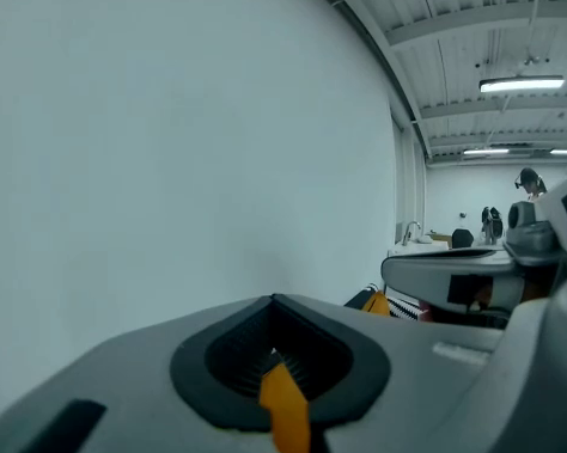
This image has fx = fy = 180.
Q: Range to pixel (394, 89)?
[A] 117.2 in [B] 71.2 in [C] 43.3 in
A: [B]
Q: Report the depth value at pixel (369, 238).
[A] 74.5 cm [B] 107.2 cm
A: [B]
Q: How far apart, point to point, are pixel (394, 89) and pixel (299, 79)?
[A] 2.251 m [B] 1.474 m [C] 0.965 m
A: [A]
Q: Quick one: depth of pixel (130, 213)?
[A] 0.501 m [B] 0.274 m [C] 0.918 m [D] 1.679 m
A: [B]
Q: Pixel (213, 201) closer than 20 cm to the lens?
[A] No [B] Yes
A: [A]
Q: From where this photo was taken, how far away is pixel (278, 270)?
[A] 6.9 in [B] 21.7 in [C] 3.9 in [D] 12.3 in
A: [B]
